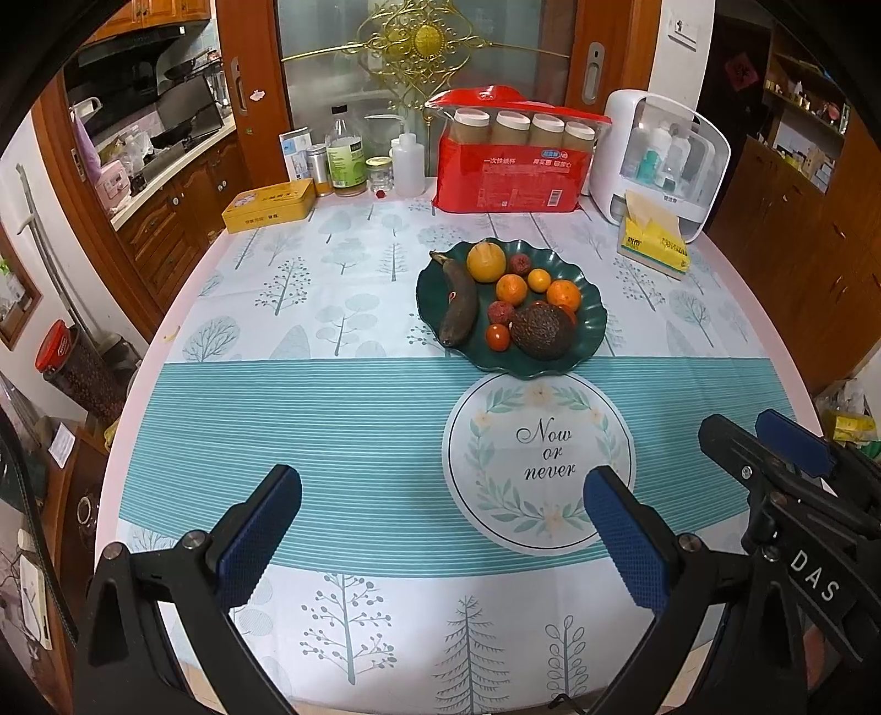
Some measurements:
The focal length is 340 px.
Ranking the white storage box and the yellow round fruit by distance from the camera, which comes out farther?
the white storage box
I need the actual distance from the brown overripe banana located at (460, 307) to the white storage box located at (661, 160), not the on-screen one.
0.579 m
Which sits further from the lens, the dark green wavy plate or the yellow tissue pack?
the yellow tissue pack
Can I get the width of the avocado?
0.074 m
